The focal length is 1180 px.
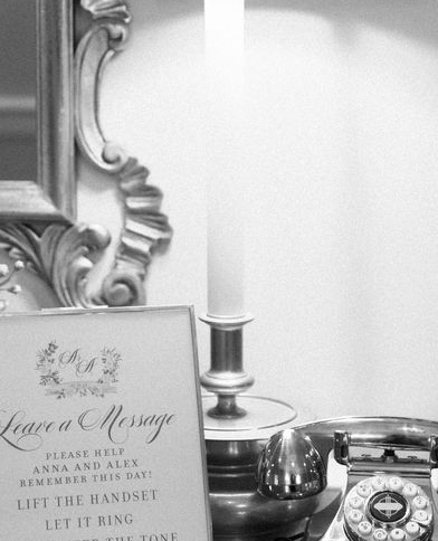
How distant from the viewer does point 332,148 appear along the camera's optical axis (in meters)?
1.40

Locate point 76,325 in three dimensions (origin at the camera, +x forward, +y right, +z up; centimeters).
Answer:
(115, -14, -5)

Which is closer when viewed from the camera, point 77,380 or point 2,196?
point 77,380

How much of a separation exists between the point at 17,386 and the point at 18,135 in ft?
1.27

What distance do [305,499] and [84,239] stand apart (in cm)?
43

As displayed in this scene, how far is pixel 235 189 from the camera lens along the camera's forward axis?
49.6 inches

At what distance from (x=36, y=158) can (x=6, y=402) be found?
0.39m

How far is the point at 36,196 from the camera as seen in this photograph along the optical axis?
55.7 inches

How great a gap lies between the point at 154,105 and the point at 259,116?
0.13m

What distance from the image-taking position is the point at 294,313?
1444 mm

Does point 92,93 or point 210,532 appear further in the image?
point 92,93

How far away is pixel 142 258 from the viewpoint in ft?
4.73

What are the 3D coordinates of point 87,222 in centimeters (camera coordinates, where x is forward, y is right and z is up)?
(144, -16, 6)

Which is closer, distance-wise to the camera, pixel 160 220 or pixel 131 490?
pixel 131 490

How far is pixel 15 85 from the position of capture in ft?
4.57

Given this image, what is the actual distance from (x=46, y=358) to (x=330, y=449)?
0.31m

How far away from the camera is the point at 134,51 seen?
55.2 inches

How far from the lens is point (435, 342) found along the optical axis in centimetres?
143

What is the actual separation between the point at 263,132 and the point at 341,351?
29 cm

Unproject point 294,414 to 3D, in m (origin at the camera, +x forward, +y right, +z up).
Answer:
(1.29, 0.08, -0.16)

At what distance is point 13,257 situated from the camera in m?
1.45
